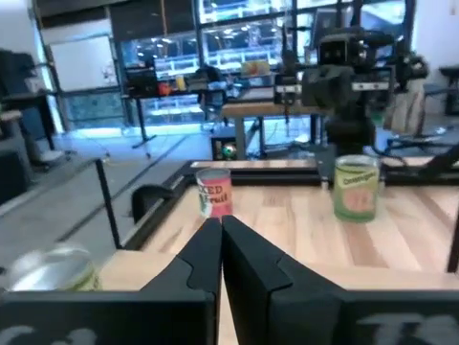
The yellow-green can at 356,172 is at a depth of 19.6 in.
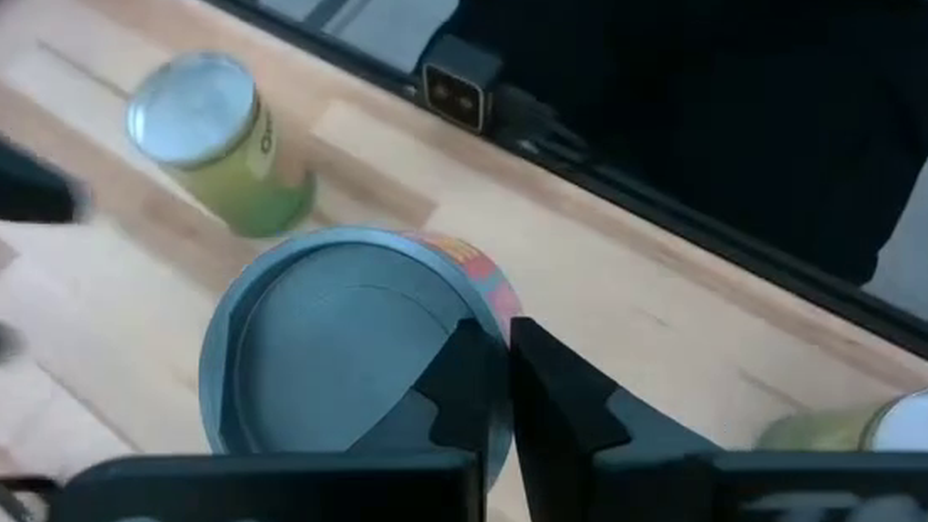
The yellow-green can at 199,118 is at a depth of 10.7 in.
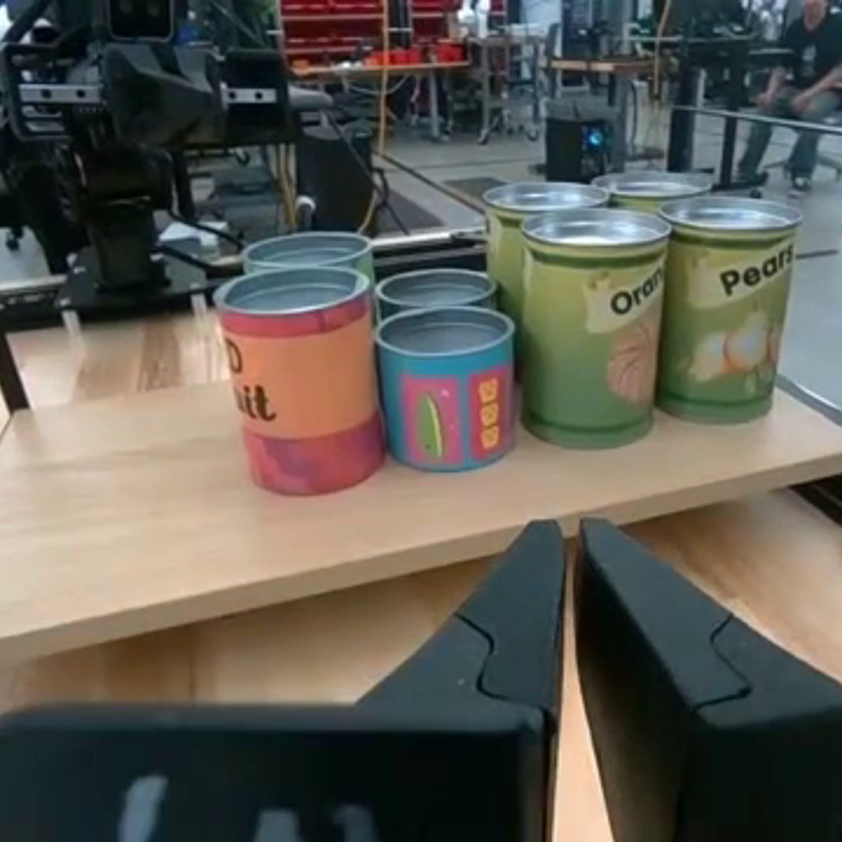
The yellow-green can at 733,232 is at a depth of 13.6 in.
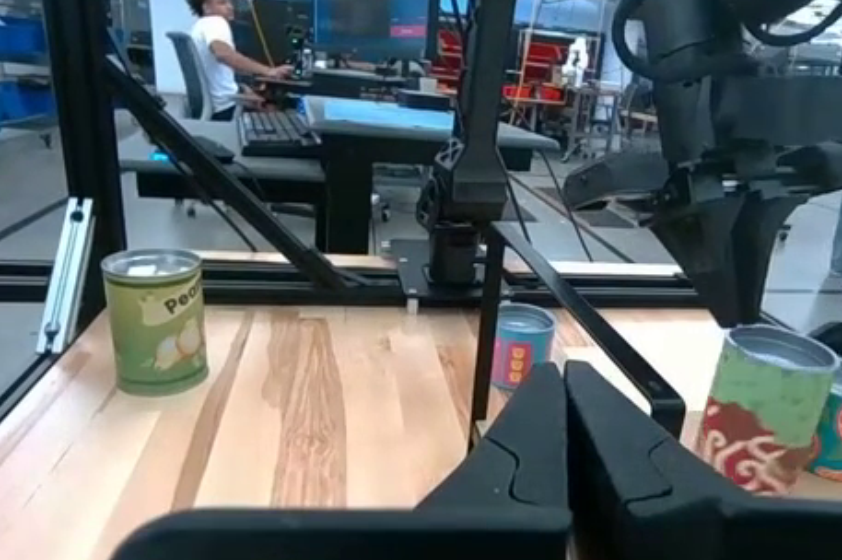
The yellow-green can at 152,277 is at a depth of 16.9 in.
